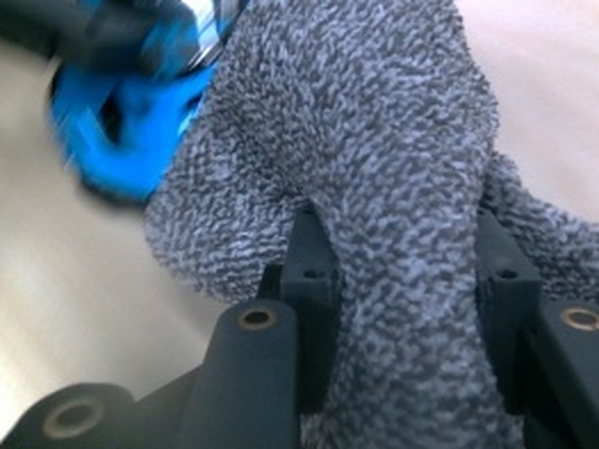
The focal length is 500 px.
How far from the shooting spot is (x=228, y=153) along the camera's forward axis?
3.64 inches

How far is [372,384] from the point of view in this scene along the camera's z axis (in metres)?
0.069

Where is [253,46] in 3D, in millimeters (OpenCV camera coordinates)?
(-7, -30, 83)

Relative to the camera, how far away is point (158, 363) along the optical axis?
0.127 m

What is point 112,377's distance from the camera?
0.128 meters

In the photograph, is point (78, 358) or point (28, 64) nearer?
point (78, 358)

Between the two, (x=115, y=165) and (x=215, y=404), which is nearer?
(x=215, y=404)

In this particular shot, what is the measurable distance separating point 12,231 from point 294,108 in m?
0.109

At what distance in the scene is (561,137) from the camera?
131mm

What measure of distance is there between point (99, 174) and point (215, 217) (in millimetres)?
50

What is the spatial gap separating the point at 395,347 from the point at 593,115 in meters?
0.107

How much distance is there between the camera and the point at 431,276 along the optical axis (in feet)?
0.225

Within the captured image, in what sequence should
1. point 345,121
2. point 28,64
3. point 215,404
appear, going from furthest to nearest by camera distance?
point 28,64, point 345,121, point 215,404

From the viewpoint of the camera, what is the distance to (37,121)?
0.167 metres

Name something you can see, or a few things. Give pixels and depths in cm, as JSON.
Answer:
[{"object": "fuzzy grey cloth", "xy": [365, 105], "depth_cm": 7.7}]

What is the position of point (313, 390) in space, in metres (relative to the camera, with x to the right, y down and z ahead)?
(0.002, 0.025, 0.075)

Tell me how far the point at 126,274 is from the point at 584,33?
15.3cm

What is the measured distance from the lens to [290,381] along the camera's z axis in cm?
5.7
